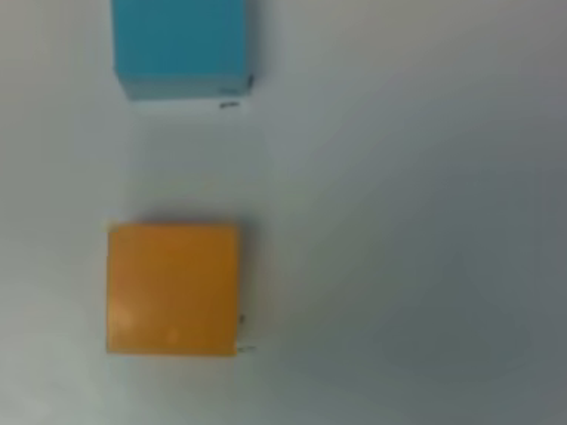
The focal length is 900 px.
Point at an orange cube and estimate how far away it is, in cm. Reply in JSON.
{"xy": [172, 286], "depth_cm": 28.3}
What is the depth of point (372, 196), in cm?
32.3
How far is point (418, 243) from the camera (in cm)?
32.3
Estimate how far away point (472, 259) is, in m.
0.32
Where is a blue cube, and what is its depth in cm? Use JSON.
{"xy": [178, 31], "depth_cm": 28.0}
